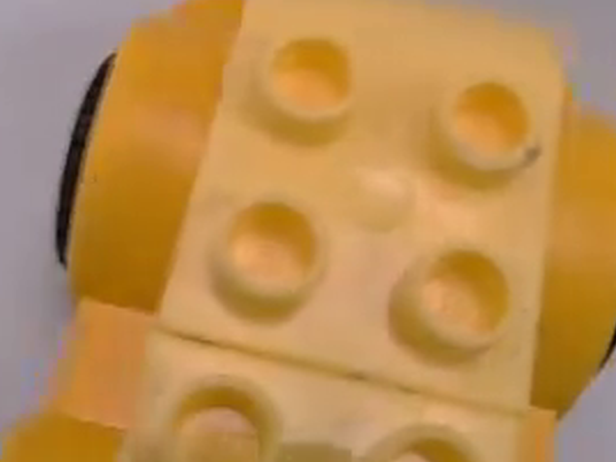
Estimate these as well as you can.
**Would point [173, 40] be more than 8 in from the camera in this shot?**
No.

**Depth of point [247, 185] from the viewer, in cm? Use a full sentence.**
Looking through the camera, point [247, 185] is about 7.7 cm away.

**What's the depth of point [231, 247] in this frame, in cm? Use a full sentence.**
Seen from the camera, point [231, 247] lies at a depth of 7.4 cm.

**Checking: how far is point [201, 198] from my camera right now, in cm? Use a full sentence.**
The camera is separated from point [201, 198] by 7.6 cm.

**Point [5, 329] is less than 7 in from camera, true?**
Yes.

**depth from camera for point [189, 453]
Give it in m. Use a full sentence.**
From where the picture was taken, point [189, 453] is about 0.069 m away.

